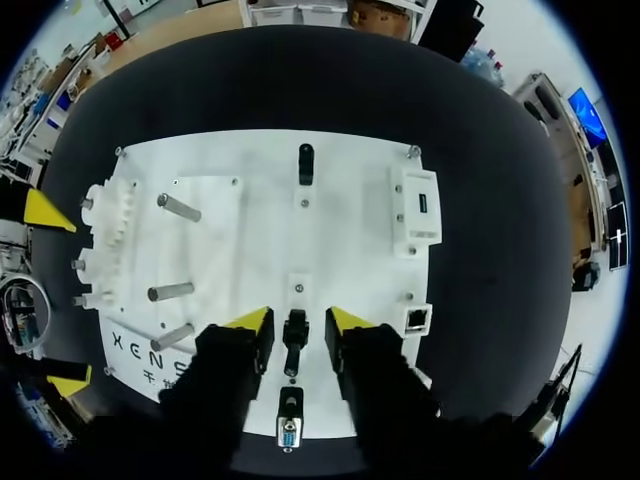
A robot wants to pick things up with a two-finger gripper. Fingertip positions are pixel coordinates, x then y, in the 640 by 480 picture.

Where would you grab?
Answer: [[365, 194], [449, 217]]

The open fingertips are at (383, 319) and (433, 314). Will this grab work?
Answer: Yes

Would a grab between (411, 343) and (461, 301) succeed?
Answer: No

